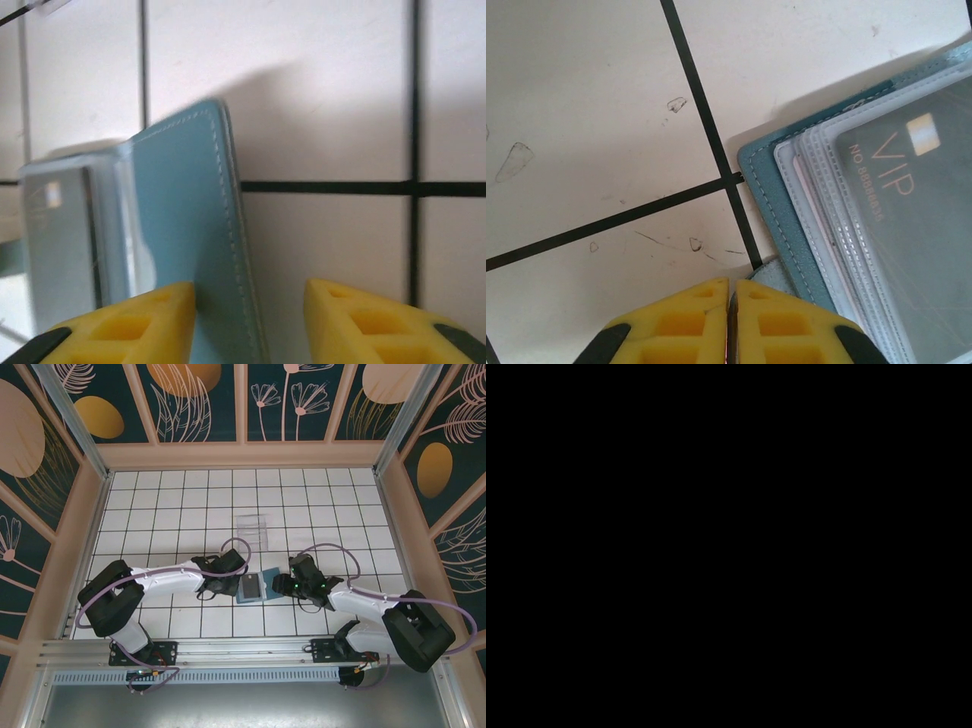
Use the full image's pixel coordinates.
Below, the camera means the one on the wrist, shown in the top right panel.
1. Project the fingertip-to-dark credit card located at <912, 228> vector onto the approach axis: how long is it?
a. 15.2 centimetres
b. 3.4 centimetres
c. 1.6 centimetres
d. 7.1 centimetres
c
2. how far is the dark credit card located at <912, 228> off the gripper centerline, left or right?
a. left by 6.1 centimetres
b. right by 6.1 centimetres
b
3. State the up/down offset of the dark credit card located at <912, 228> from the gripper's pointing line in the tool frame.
Up by 1.4 centimetres.
